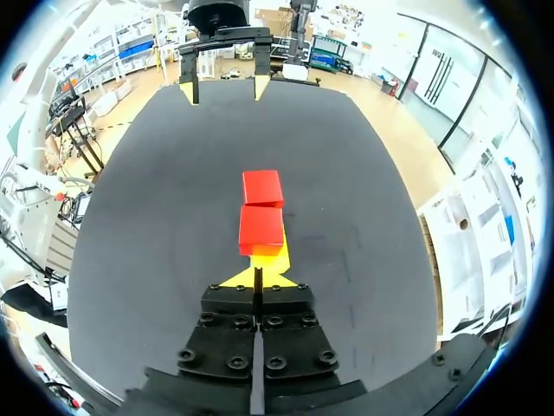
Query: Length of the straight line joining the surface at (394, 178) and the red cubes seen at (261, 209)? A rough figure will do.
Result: 36 centimeters
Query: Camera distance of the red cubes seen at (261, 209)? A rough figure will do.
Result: 13 centimeters
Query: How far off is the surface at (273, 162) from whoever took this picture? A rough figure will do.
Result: 32 centimeters
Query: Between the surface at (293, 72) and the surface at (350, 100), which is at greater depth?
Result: the surface at (293, 72)
